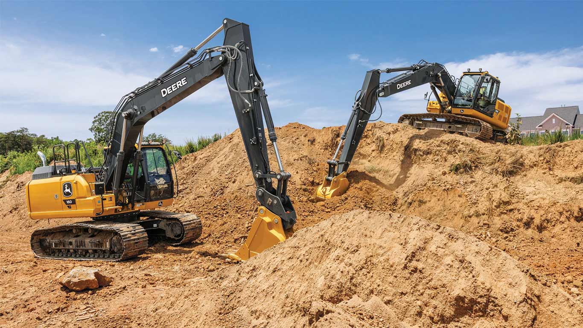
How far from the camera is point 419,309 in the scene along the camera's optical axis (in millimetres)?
3916

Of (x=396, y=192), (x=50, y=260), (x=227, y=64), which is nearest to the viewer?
(x=227, y=64)

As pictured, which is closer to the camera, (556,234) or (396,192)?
(556,234)

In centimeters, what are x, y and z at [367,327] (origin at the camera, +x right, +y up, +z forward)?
(70, -151, 373)

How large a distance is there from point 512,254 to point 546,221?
1.96 metres

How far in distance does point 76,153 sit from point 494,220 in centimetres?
1008

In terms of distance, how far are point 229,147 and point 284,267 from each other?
12.5 m

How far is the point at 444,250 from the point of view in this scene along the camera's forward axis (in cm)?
428

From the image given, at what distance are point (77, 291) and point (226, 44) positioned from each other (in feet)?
16.5

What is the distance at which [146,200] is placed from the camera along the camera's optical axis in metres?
9.40

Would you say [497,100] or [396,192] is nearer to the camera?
[396,192]

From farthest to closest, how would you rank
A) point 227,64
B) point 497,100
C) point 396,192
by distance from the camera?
point 497,100
point 396,192
point 227,64

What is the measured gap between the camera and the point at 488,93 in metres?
15.4

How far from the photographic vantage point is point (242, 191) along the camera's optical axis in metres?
13.3

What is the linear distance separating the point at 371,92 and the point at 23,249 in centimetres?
1120

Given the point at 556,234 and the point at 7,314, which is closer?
the point at 7,314

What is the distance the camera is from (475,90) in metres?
15.2

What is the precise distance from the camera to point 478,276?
4.02m

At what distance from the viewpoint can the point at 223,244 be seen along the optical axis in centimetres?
966

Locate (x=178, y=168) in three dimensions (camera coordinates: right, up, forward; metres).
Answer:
(-5.03, -0.22, 17.84)

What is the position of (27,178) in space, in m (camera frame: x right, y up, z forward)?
(-13.52, -0.73, 20.56)

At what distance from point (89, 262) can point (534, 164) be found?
1159 cm

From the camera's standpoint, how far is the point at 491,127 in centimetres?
1490
